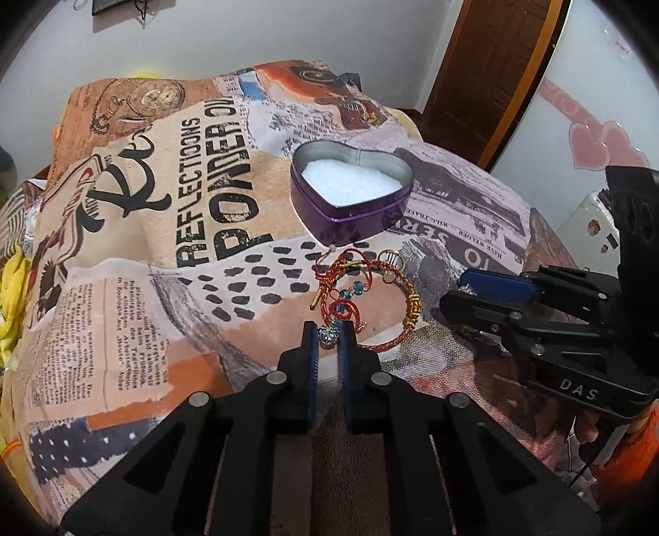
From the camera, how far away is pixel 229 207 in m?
0.18

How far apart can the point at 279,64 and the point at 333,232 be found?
701mm

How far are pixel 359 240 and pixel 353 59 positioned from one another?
1.71 m

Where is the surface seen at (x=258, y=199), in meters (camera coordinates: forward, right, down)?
(0.204, -0.061, -0.056)

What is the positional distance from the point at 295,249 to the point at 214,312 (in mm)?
72

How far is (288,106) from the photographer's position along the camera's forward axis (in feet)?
1.00

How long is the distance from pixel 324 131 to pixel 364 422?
0.33 meters

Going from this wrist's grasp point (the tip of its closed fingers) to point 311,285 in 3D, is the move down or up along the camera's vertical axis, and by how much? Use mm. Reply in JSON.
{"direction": "up", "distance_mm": 22}

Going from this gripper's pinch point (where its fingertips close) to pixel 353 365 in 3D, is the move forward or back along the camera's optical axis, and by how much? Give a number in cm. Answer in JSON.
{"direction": "back", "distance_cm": 4.1}

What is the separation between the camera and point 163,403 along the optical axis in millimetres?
76

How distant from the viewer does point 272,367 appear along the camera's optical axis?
110 millimetres

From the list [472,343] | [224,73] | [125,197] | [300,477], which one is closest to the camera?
[300,477]

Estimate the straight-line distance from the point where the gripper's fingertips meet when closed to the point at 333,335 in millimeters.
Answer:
4

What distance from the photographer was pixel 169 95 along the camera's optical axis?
0.35 metres

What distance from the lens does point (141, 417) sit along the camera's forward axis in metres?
0.07

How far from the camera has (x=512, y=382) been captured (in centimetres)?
11.8

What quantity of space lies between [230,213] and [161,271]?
7.2cm

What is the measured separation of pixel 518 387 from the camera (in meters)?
0.12

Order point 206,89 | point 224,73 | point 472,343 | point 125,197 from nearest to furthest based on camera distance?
1. point 472,343
2. point 125,197
3. point 206,89
4. point 224,73

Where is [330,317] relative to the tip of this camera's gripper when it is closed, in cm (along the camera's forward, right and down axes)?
(1.3, 0.0, -0.5)

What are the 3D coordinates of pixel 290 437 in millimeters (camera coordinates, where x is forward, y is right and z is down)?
(83, -16, 68)

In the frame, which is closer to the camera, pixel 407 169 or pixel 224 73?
pixel 407 169

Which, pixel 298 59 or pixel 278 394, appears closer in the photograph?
pixel 278 394

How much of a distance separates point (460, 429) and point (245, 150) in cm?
25.7

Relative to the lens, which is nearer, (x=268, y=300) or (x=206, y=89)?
(x=268, y=300)

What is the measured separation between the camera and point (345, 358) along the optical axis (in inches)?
3.71

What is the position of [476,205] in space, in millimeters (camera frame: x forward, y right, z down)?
(225, 151, -62)
